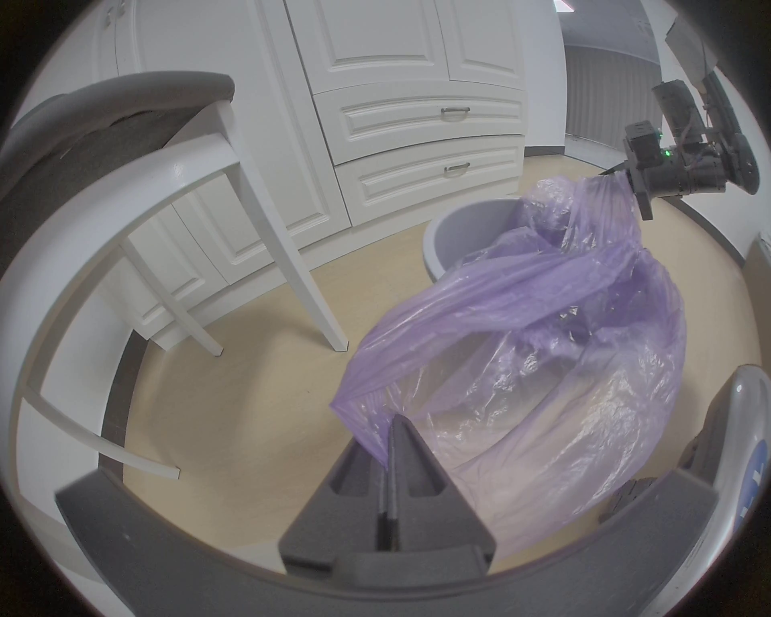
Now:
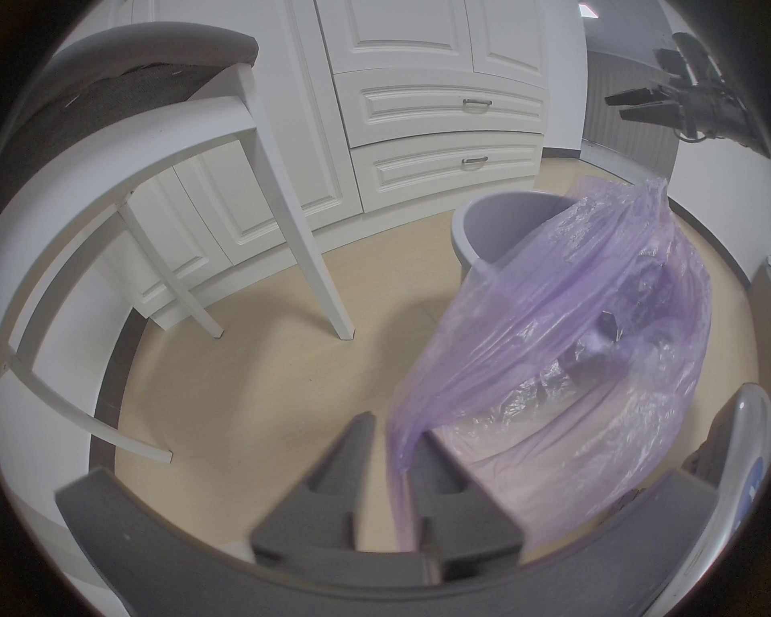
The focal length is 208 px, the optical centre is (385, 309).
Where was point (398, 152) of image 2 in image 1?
[381, 166]
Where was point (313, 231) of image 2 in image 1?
[301, 249]
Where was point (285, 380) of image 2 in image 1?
[284, 393]
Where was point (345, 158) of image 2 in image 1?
[330, 175]
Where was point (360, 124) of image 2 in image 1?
[342, 141]
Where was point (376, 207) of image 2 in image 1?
[363, 220]
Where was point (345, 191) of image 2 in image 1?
[333, 207]
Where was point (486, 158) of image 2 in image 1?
[468, 164]
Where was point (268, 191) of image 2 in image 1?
[255, 219]
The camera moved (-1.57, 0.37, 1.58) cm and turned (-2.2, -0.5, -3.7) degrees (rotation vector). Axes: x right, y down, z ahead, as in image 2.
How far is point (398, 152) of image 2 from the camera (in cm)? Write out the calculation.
Match in image 1: (381, 166)
Lens distortion: too large to triangulate
Depth ≈ 47.4 cm
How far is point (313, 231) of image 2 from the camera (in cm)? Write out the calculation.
Match in image 1: (301, 249)
Lens distortion: small
With the camera's turn undone = (301, 249) rotated by (2.2, 0.5, 3.7) degrees = (306, 235)
Parallax in x = 306 − 313 = -7 px, too small to triangulate
Depth ≈ 55.2 cm
